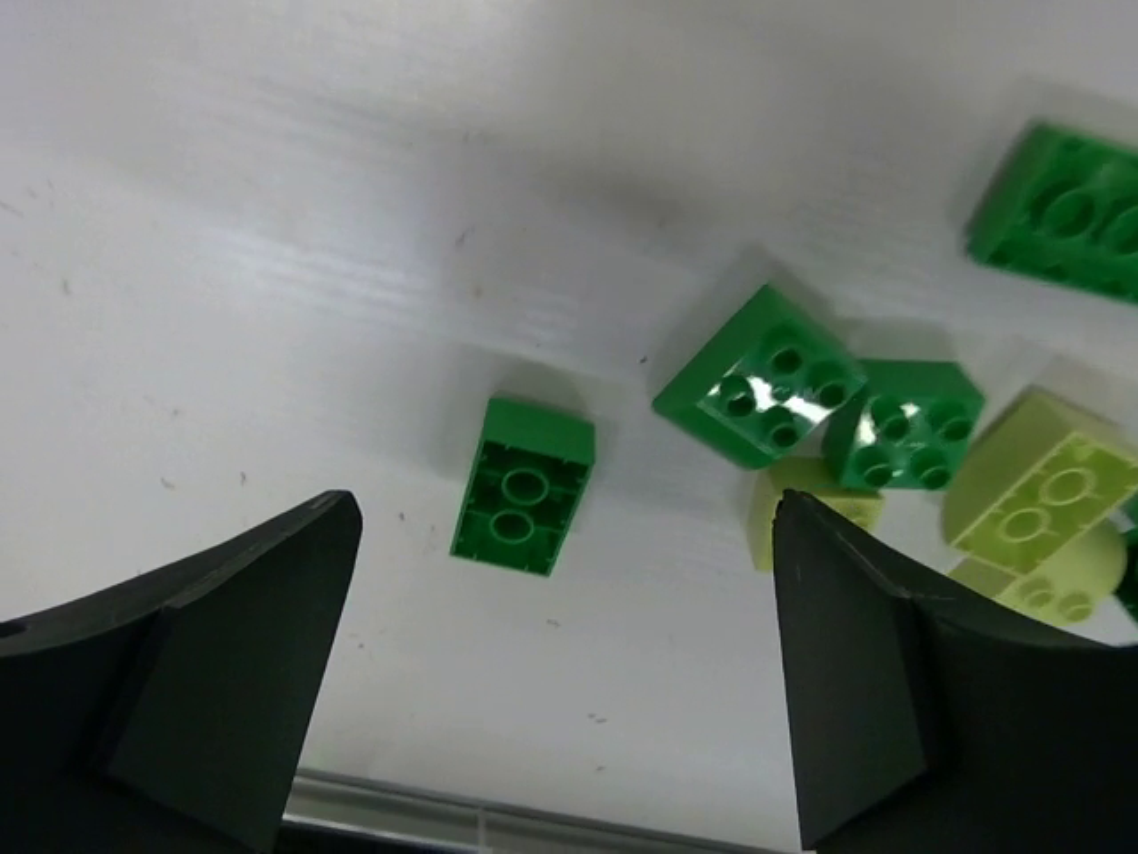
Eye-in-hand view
**Question:** Before grasping, the arm should get the pale yellow-green brick at (795,472) into the image centre. Should the camera yaw right or left?
**Answer:** right

**Question:** Is the x-value of the green brick at (536,458) larger than that of the pale yellow-green brick at (795,472) in the image?
**Answer:** no

